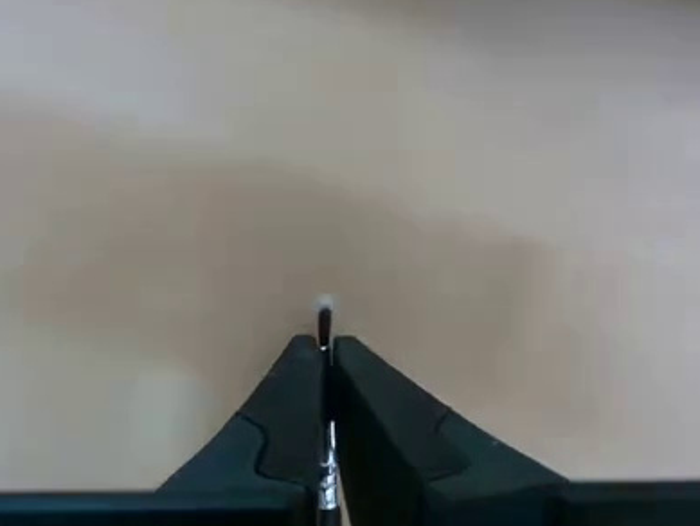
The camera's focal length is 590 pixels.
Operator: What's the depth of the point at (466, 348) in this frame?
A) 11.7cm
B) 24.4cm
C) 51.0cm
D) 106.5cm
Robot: A
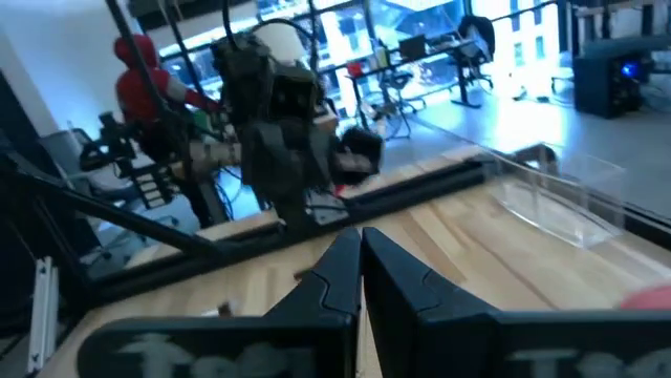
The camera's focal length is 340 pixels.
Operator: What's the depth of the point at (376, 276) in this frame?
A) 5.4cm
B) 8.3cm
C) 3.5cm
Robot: B
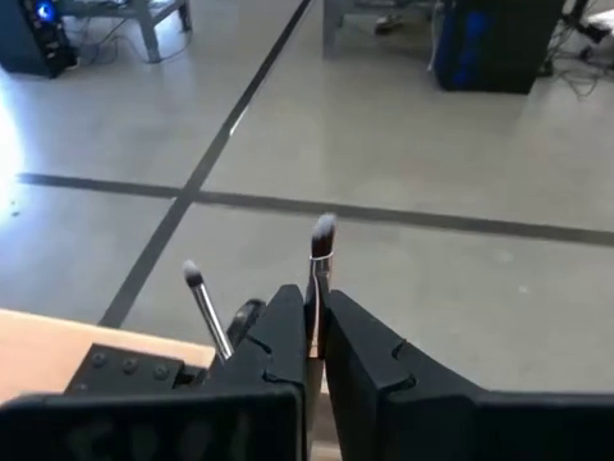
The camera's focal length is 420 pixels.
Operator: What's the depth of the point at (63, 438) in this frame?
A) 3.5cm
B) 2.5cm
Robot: A
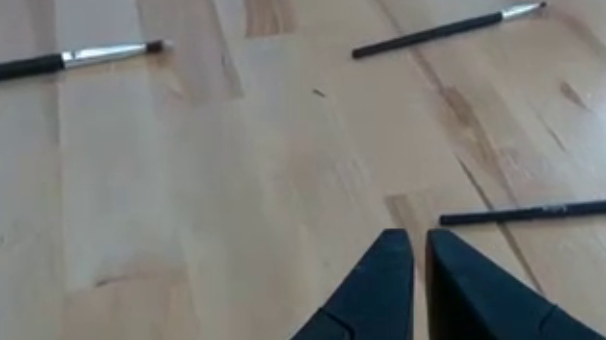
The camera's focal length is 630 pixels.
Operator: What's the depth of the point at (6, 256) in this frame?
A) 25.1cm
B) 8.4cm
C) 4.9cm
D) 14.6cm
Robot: A
